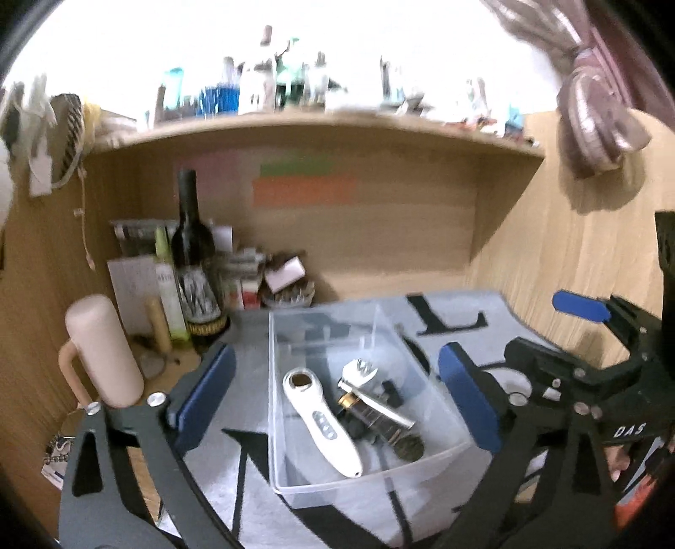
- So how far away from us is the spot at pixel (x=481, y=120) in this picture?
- Seen from the camera, the spot at pixel (x=481, y=120) lies at a depth of 30.7 cm.
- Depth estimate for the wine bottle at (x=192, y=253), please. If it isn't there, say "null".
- The camera sees the wine bottle at (x=192, y=253) at a depth of 32.4 cm.
